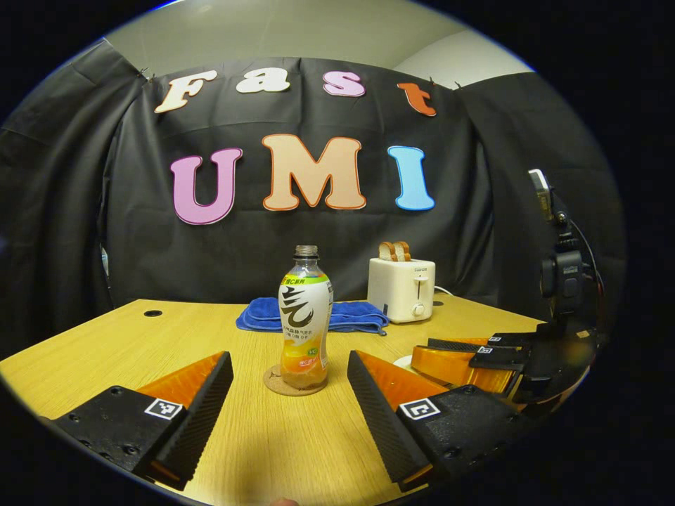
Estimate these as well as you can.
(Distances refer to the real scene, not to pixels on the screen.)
Operator: How far is the spot at [127, 270] from the spot at [129, 179]? Round it. Tell me briefly.
Robot: Around 39 centimeters, point to point.
Operator: Give the pixel coordinates of the round cork coaster. Answer 'n/a' if you can't see it.
Robot: [275, 383]
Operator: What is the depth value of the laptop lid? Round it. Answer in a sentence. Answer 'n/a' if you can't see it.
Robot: n/a
